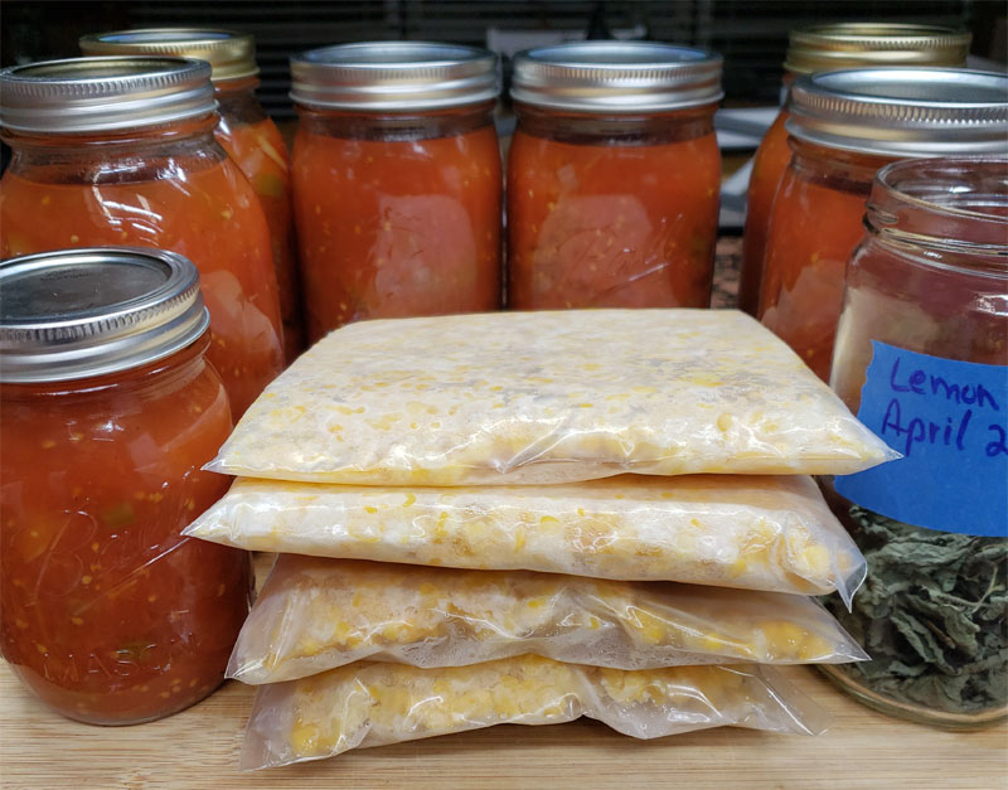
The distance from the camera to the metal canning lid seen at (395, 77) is 54.5cm.
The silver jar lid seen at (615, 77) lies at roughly 54.5cm from the camera.
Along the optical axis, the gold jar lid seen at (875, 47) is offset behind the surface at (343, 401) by 13.9cm.
